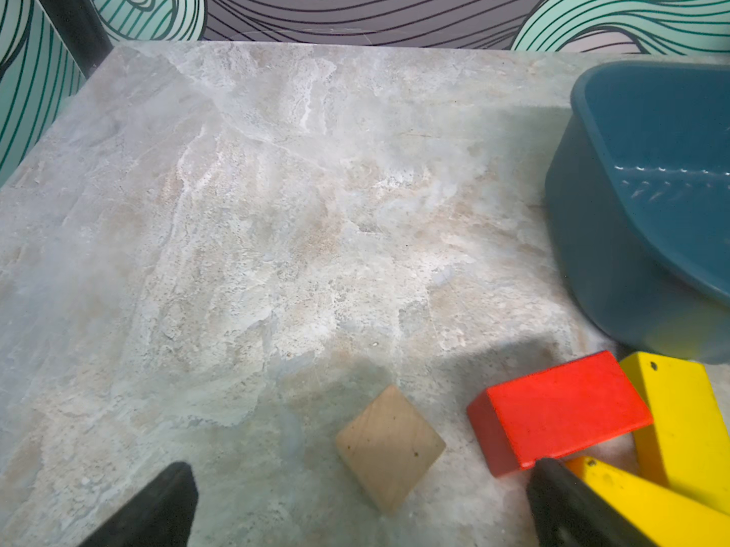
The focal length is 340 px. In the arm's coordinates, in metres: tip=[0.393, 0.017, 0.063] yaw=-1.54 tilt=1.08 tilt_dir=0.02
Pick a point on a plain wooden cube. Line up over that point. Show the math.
Plain wooden cube: pixel (390, 447)
Where the gripper would land: (363, 477)
Offset right in the picture ≈ 0.009 m
Offset up in the picture ≈ 0.008 m
Picture right, in the arm's axes = (cos(yaw), sin(yaw)) = (cos(-1.54), sin(-1.54)) = (0.031, -1.000)
Picture up, in the arm's axes = (-sin(yaw), cos(yaw)) = (1.000, 0.031)
Move = offset right × picture right + offset up × picture up = 0.009 × (0.031, -1.000) + 0.008 × (1.000, 0.031) = (0.008, -0.009) m
Target = tip + move = (0.393, 0.017) + (0.008, -0.009) = (0.401, 0.008) m
Length of the move = √(0.008² + (-0.009)²) = 0.012 m
Lined up before the move (within 0.02 m)? 0.012 < 0.02, so yes
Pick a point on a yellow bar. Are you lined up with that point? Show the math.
Yellow bar: pixel (660, 520)
Where the gripper would land: (363, 477)
Offset right in the picture ≈ 0.095 m
Offset up in the picture ≈ -0.012 m
Picture right, in the arm's axes = (cos(yaw), sin(yaw)) = (cos(-1.54), sin(-1.54)) = (0.031, -1.000)
Picture up, in the arm's axes = (-sin(yaw), cos(yaw)) = (1.000, 0.031)
Move = offset right × picture right + offset up × picture up = 0.095 × (0.031, -1.000) + (-0.012) × (1.000, 0.031) = (-0.009, -0.095) m
Target = tip + move = (0.393, 0.017) + (-0.009, -0.095) = (0.384, -0.078) m
Length of the move = √((-0.009)² + (-0.095)²) = 0.095 m
Lined up (within 0.02 m)? 0.095 ≥ 0.02, so no
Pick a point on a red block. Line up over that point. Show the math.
Red block: pixel (561, 409)
Where the gripper would land: (363, 477)
Offset right in the picture ≈ 0.073 m
Offset up in the picture ≈ 0.020 m
Picture right, in the arm's axes = (cos(yaw), sin(yaw)) = (cos(-1.54), sin(-1.54)) = (0.031, -1.000)
Picture up, in the arm's axes = (-sin(yaw), cos(yaw)) = (1.000, 0.031)
Move = offset right × picture right + offset up × picture up = 0.073 × (0.031, -1.000) + 0.020 × (1.000, 0.031) = (0.022, -0.072) m
Target = tip + move = (0.393, 0.017) + (0.022, -0.072) = (0.415, -0.055) m
Length of the move = √(0.022² + (-0.072)²) = 0.075 m
Lined up before the move (within 0.02 m)? 0.075 ≥ 0.02, so no
